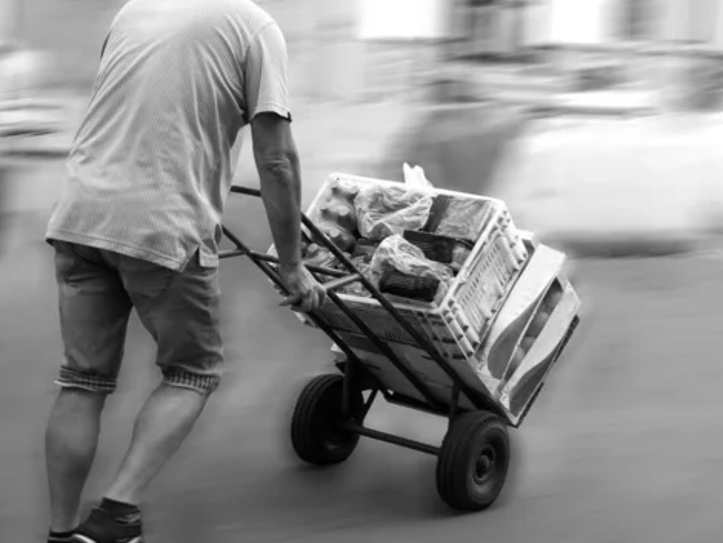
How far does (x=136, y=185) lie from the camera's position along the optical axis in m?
4.12

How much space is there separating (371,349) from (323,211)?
0.50 meters

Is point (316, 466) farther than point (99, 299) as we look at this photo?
Yes

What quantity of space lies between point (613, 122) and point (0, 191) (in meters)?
4.16

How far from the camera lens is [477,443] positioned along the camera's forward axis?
5.02 meters

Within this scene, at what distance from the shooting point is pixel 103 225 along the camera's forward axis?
4.13 meters

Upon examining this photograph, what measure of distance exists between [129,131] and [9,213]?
13.5 feet

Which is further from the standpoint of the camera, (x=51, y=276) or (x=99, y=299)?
(x=51, y=276)

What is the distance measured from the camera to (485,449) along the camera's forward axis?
5.11 meters

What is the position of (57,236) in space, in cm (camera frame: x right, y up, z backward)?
(-83, 10, -419)

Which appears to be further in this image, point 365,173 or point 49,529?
point 365,173

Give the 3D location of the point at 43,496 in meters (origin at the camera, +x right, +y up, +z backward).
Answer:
(-1.05, -0.74, -5.08)

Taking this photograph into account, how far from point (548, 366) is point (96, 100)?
1914 millimetres

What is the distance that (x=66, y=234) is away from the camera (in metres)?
4.18

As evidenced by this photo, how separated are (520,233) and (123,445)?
169 centimetres

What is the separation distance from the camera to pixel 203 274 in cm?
427

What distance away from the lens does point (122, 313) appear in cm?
434

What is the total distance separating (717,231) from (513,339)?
567 cm

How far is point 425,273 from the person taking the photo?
15.9ft

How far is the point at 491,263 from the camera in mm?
4989

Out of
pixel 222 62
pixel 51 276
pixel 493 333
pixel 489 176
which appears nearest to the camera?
pixel 222 62

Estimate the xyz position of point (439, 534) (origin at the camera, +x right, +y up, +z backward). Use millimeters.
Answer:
(249, -845, -4913)

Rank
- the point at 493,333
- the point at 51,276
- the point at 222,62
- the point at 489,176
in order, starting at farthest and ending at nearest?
the point at 489,176
the point at 51,276
the point at 493,333
the point at 222,62
